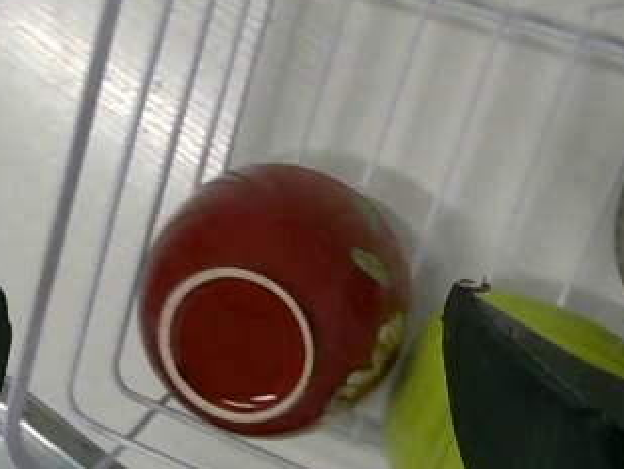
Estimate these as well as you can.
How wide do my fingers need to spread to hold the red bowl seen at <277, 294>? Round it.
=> 11 cm
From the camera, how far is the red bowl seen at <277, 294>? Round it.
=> 28 cm
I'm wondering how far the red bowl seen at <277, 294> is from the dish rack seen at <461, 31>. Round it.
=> 14 cm
